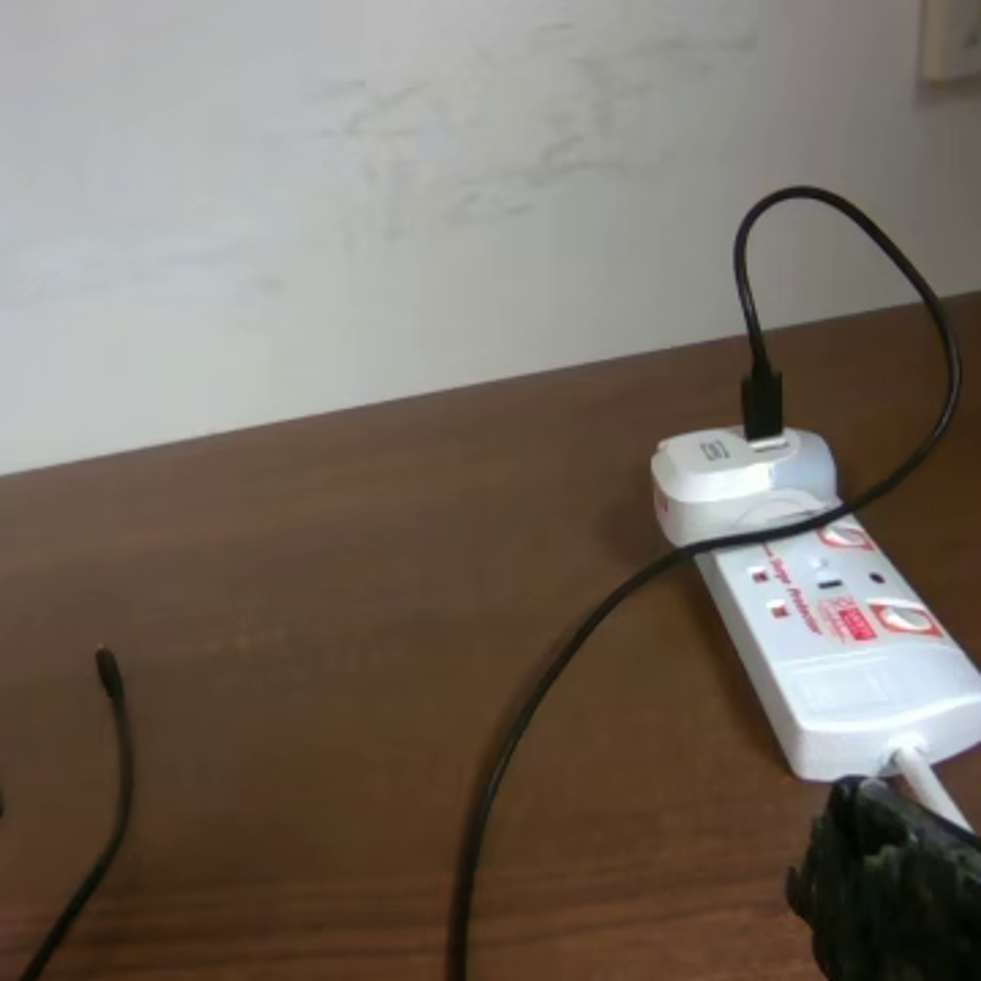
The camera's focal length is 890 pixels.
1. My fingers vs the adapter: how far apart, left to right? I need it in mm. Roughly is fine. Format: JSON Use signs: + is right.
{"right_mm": 152}
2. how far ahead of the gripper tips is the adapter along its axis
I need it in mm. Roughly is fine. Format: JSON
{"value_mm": 158}
